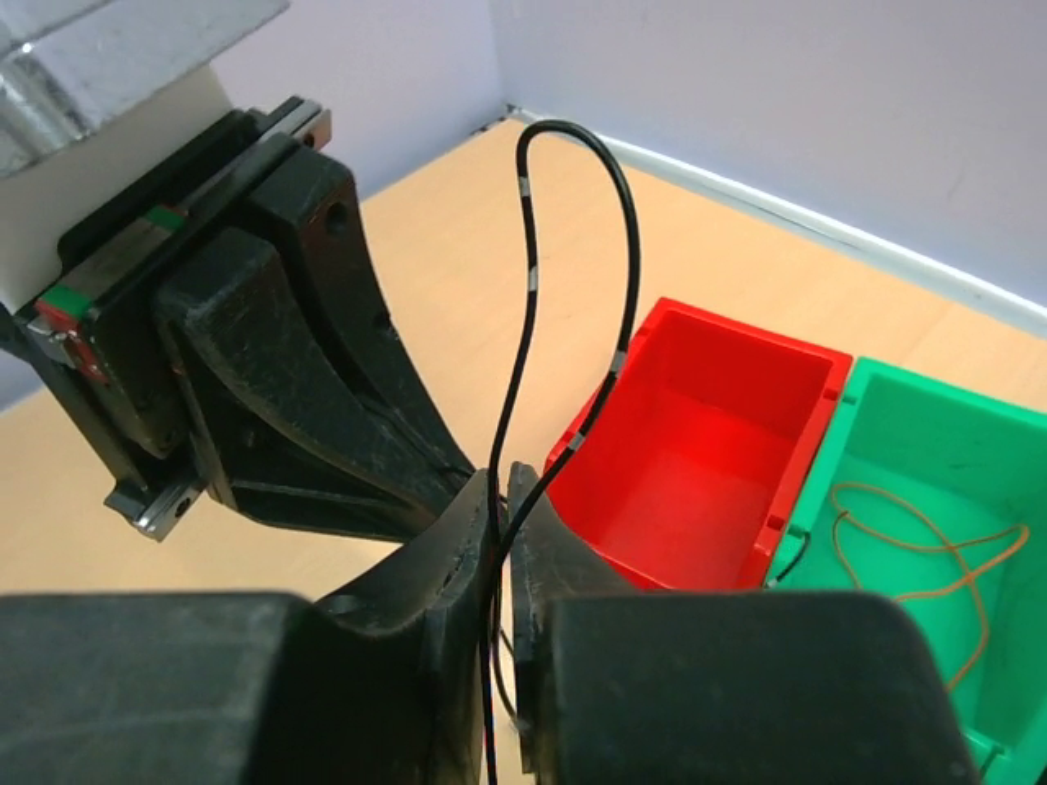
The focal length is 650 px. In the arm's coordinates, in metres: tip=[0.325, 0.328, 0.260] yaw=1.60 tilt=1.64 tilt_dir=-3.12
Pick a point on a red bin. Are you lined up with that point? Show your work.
Red bin: pixel (684, 478)
Spot straight below the gripper: (567, 760)
Gap right in the image ≈ 0.082 m
Gap up in the image ≈ 0.158 m
Image right, in the arm's axes = (cos(yaw), sin(yaw)) = (cos(1.60), sin(1.60)) = (-0.029, 1.000)
Image up, in the arm's axes = (-sin(yaw), cos(yaw)) = (-1.000, -0.029)
Move = gap right * image right + gap up * image up = 0.082 * (-0.029, 1.000) + 0.158 * (-1.000, -0.029) = (-0.160, 0.077) m
New position = tip + move = (0.325, 0.328) + (-0.160, 0.077) = (0.165, 0.405) m
Length of the move = sqrt((-0.160)^2 + 0.077^2) = 0.178 m
Lined up (within 0.02 m)? 0.178 >= 0.02, so no
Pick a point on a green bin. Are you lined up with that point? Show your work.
Green bin: pixel (961, 453)
Spot straight below the gripper: (567, 760)
Gap right in the image ≈ 0.228 m
Gap up in the image ≈ 0.133 m
Image right, in the arm's axes = (cos(yaw), sin(yaw)) = (cos(1.60), sin(1.60)) = (-0.029, 1.000)
Image up, in the arm's axes = (-sin(yaw), cos(yaw)) = (-1.000, -0.029)
Move = gap right * image right + gap up * image up = 0.228 * (-0.029, 1.000) + 0.133 * (-1.000, -0.029) = (-0.140, 0.224) m
New position = tip + move = (0.325, 0.328) + (-0.140, 0.224) = (0.185, 0.552) m
Length of the move = sqrt((-0.140)^2 + 0.224^2) = 0.264 m
Lined up (within 0.02 m)? 0.264 >= 0.02, so no
